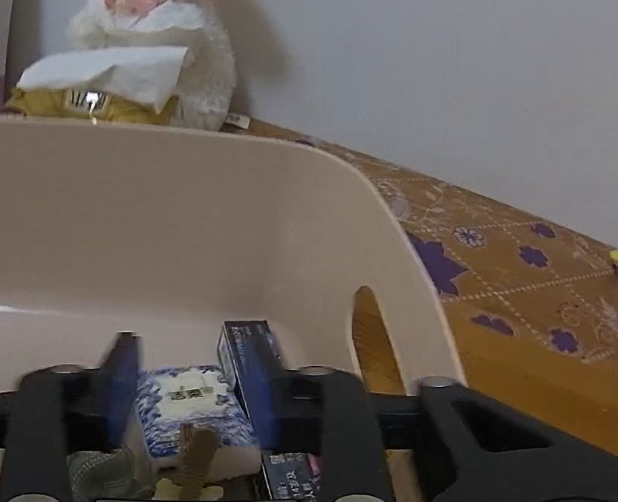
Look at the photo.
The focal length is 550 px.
which is nearer, the point at (249, 242) or the point at (391, 113)
Answer:
the point at (249, 242)
which is nearer, the point at (262, 253) or the point at (318, 71)
Answer:
the point at (262, 253)
which is nearer, the point at (246, 331) or the point at (542, 310)
Answer:
the point at (246, 331)
Estimate the distance that separates the point at (477, 334) and the point at (318, 71). Round it.
Answer:
0.30 metres
From where this photo was taken, how far away is the point at (477, 334)? Round it.
Answer:
0.37 metres
